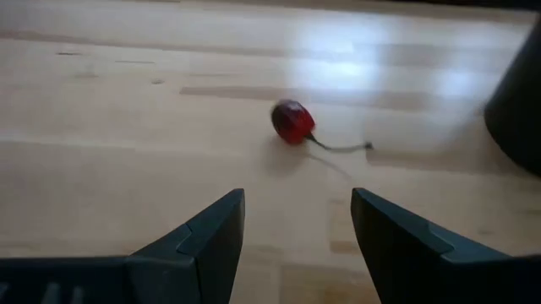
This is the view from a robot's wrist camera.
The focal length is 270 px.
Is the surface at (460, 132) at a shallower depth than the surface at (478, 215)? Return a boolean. False
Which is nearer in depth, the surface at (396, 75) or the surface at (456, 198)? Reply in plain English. Depth-wise, of the surface at (396, 75) and the surface at (456, 198), the nearer is the surface at (456, 198).
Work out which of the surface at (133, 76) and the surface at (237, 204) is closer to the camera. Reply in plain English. Checking the surface at (133, 76) against the surface at (237, 204), the one with less depth is the surface at (237, 204).
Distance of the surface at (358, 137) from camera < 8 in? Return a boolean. True
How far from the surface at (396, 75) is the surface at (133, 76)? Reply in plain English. The distance of the surface at (133, 76) from the surface at (396, 75) is about 7.1 in.
